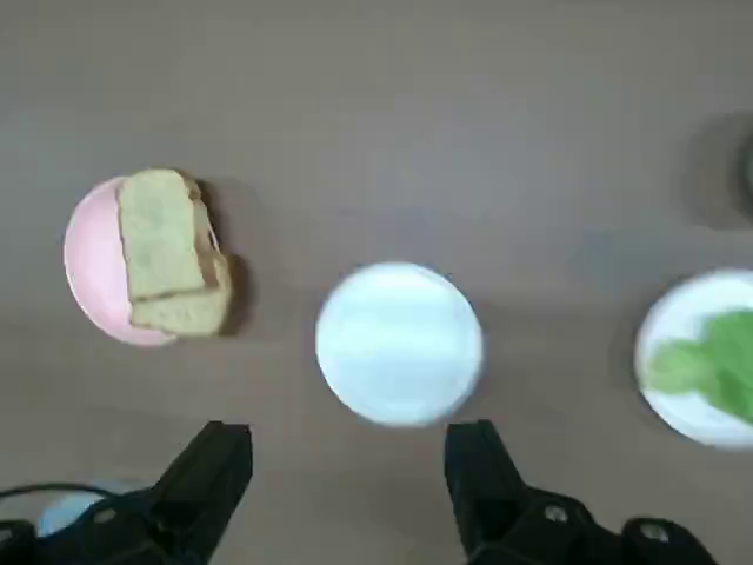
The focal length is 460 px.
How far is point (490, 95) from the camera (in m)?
0.49
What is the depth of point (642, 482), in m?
0.51
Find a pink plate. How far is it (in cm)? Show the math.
Location: (92, 247)
Edge pixels: (84, 196), (133, 344)
Span in the image = √((133 − 84)² + (344 − 196)²) = 156 px
Physical span ≈ 18.4 cm
Depth = focal length × physical span / span in the image = 460 × 18.4 / 156 = 54.3 cm
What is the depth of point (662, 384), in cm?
48.4
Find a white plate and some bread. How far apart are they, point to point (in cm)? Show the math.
White plate: pixel (398, 332), depth ≈ 51.8 cm
Bread: pixel (168, 250), depth ≈ 49.9 cm
Difference in the image plane ≈ 27.0 cm
Depth difference = 51.8 − 49.9 = 1.9 cm
Distance = √(difference in the image plane² + depth difference²) = √(27.0² + 1.9²) = 27.1 cm
